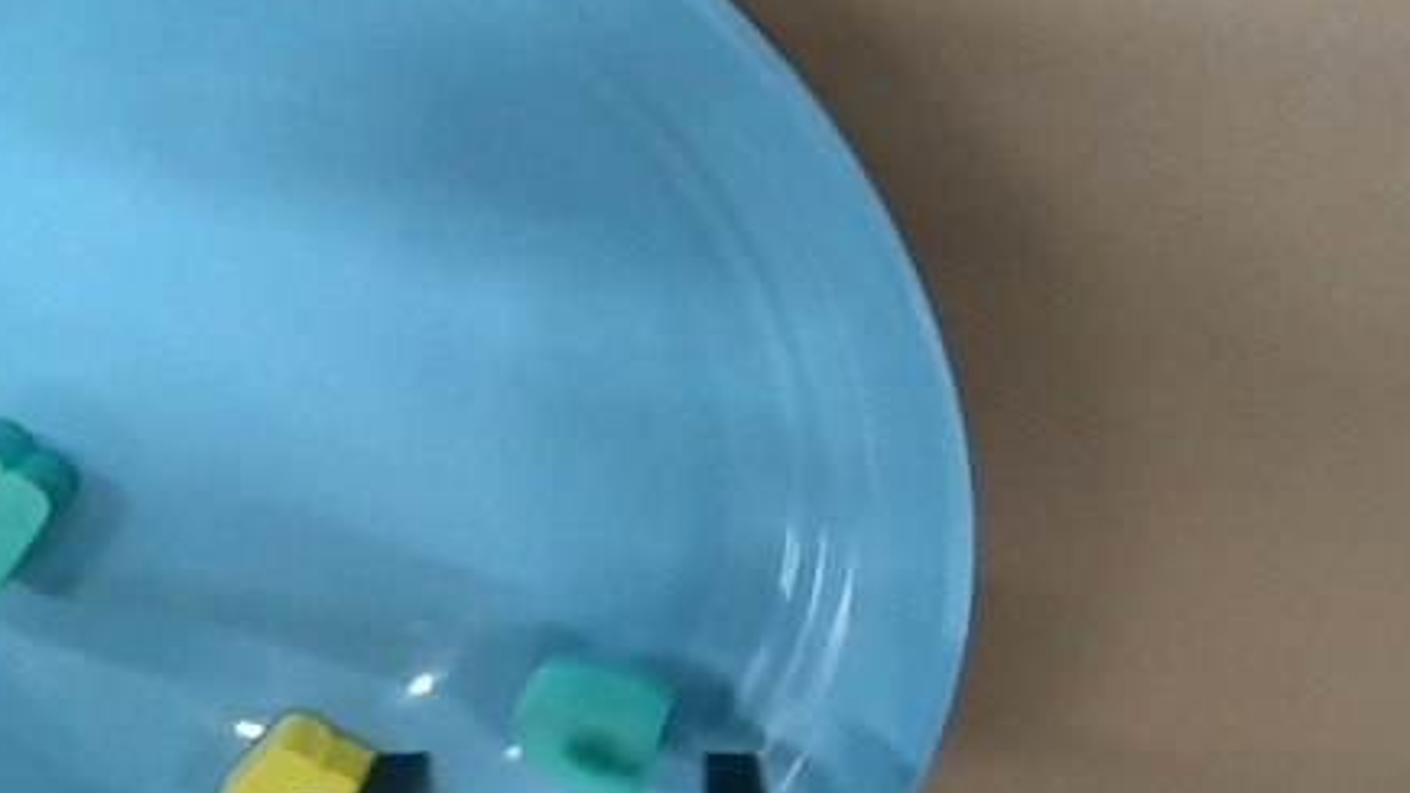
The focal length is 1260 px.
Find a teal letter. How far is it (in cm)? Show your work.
Pixel: (589, 719)
Edge pixels: (522, 698), (660, 744)
Span in pixels = sqrt((660 - 522)**2 + (744 - 698)**2) = 145 px
Actual span ~ 2.1 cm
Distance = focal length * actual span / span in pixels = 1260 * 2.1 / 145 = 18.2 cm
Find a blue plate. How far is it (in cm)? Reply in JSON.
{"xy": [664, 141], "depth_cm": 15.3}
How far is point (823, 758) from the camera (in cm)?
17.4
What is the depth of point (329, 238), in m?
0.17
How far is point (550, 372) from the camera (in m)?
0.17
